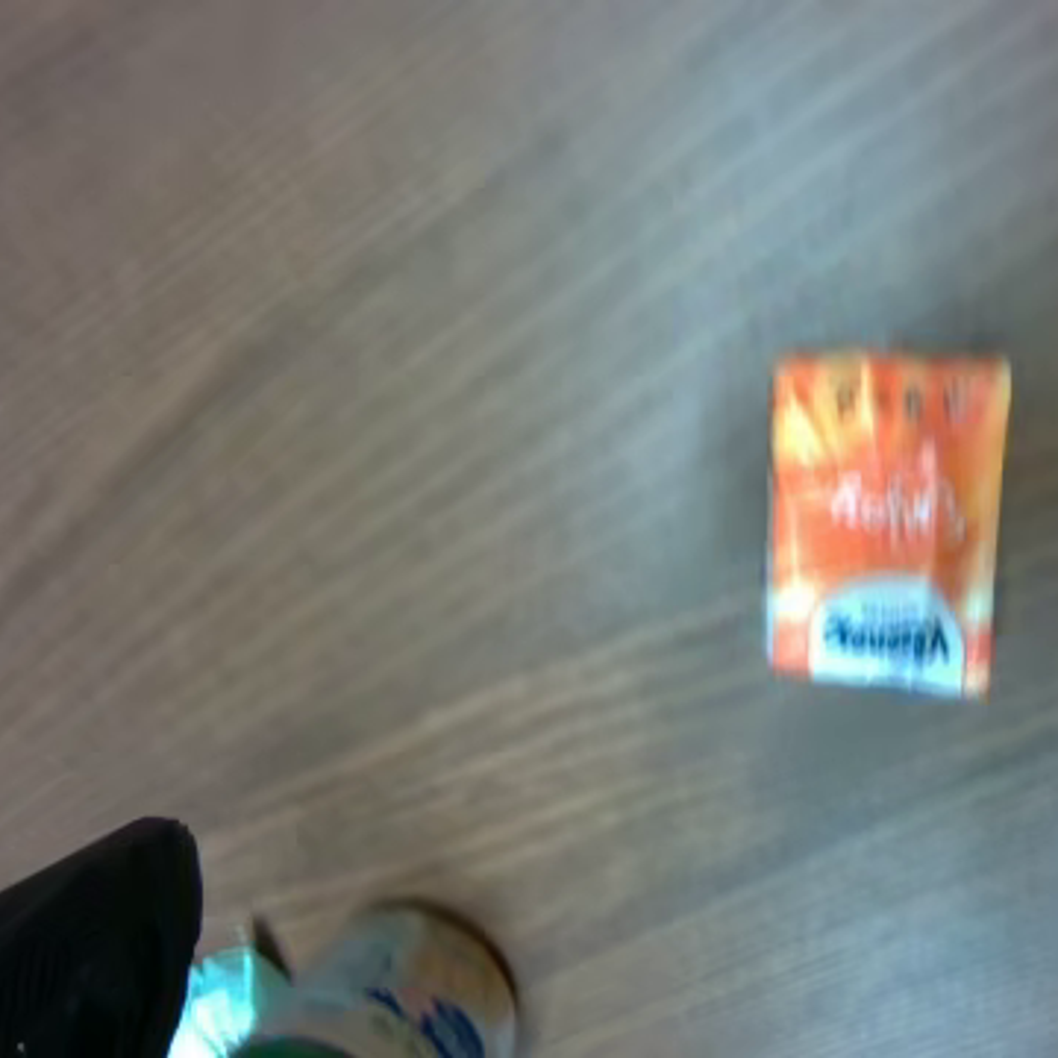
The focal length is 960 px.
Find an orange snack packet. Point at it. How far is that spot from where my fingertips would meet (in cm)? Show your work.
Where the fingertips would meet: at (662, 874), depth ≈ 9.5 cm
Orange snack packet: at (886, 421), depth ≈ 20.5 cm
Forward = object depth − fingertip depth = 20.5 − 9.5 = 11.0 cm
Right of the fingertips ≈ 4.8 cm
Down from the fingertips ≈ -5.7 cm
Total distance = √(forward² + right² + down²) = √(11.0² + 4.8² + (-5.7)²) = 13.3 cm
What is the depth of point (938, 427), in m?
0.201
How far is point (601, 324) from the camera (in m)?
0.240
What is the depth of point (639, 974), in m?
0.280
